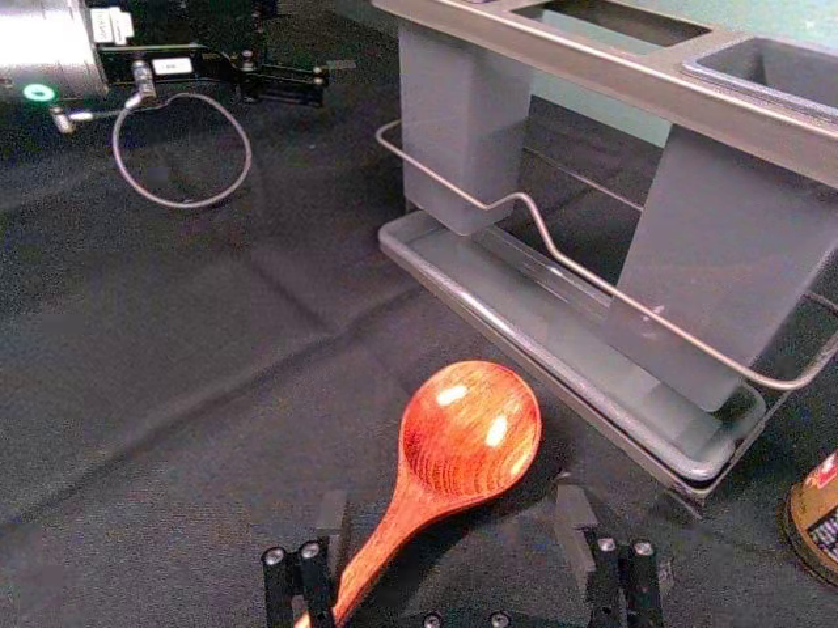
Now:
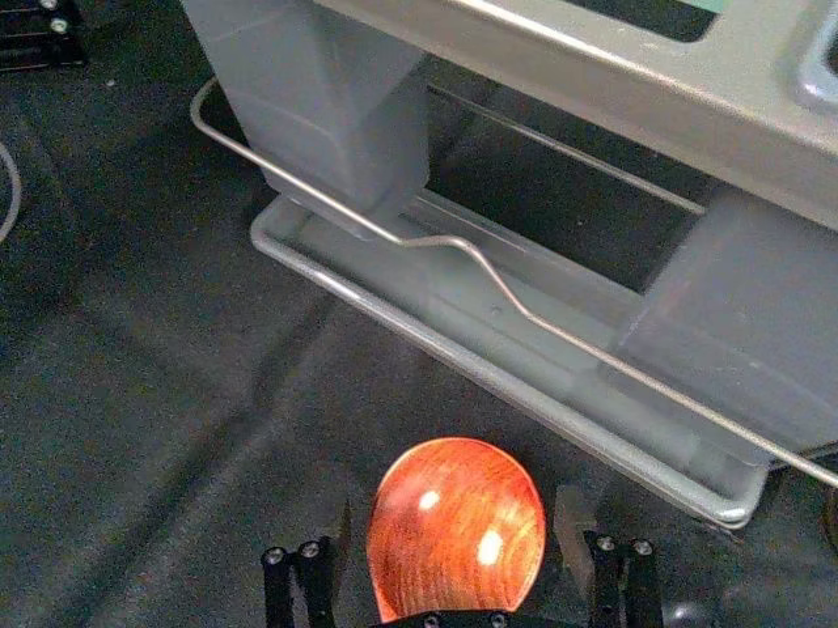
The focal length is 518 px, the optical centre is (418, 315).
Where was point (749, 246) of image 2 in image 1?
[677, 182]
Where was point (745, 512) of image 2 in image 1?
[707, 475]
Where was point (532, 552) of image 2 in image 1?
[525, 453]
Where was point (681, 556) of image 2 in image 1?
[650, 512]
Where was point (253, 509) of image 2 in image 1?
[324, 395]
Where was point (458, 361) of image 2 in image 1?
[502, 336]
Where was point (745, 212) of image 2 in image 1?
[672, 157]
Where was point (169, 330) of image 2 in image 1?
[303, 281]
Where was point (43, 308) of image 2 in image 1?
[225, 252]
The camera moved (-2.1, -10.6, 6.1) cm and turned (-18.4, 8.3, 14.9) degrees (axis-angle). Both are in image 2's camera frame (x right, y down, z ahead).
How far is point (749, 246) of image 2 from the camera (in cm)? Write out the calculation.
Same point in image 1: (677, 182)
Lens distortion: small
Corrected for the turn = (677, 182) rotated by (18.4, -8.3, -14.9) degrees = (554, -66)
Disparity in y = -66 − 246 = -312 px
Pixels from centre = -66 − 315 = -381 px
Depth = (focal length × move down − pixels from centre × move ahead) ÷ disparity = (518 × (-10.6) − (-381) × 6.1) ÷ (-312) = (-5490.8 − (-2324.1)) ÷ (-312) = -3166.7 ÷ (-312) = 10.1 cm
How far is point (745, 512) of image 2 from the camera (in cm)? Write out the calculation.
Same point in image 1: (707, 475)
Lens distortion: small
Corrected for the turn = (707, 475) rotated by (18.4, -8.3, -14.9) degrees = (618, 238)
Disparity in y = 238 − 512 = -274 px
Pixels from centre = 238 − 315 = -77 px
Depth = (focal length × move down − pixels from centre × move ahead) ÷ disparity = (518 × (-10.6) − (-77) × 6.1) ÷ (-274) = (-5490.8 − (-469.7)) ÷ (-274) = -5021.1 ÷ (-274) = 18.3 cm
